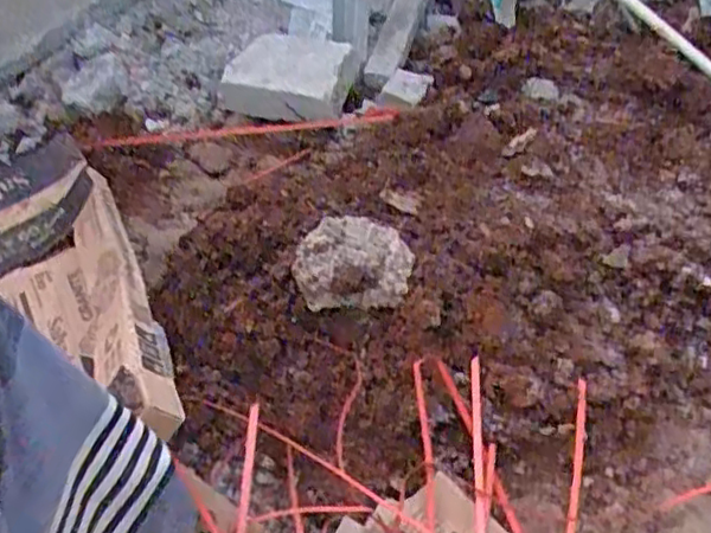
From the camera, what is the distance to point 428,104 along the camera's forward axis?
51.09 inches

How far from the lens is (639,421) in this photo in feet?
2.801

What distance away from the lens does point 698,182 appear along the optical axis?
1.043 meters

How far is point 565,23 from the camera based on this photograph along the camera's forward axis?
1522 mm

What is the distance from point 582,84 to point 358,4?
0.552m

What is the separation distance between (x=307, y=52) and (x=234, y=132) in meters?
0.241

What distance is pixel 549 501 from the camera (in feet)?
2.721

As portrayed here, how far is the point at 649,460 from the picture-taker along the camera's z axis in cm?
84.0

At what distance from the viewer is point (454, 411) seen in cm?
84.8

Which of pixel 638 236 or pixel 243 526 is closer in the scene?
pixel 243 526

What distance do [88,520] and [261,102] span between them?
111.2 cm

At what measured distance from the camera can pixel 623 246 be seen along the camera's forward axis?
94.1 centimetres

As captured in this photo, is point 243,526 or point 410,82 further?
point 410,82

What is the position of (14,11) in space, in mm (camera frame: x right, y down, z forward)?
(-694, -520, 1519)

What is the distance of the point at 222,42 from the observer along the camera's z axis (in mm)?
1559

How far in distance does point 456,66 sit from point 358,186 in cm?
43.1

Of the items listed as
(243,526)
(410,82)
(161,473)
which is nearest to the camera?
(161,473)

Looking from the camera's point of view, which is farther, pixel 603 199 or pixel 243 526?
pixel 603 199

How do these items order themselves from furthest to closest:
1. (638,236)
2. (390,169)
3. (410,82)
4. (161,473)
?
1. (410,82)
2. (390,169)
3. (638,236)
4. (161,473)

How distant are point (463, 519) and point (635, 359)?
28.1 cm

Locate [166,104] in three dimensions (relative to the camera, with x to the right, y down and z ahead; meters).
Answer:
(-0.365, -0.312, 1.438)

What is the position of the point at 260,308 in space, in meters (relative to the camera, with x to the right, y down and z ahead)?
(-0.114, 0.050, 0.893)

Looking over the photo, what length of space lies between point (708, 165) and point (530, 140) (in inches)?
10.03
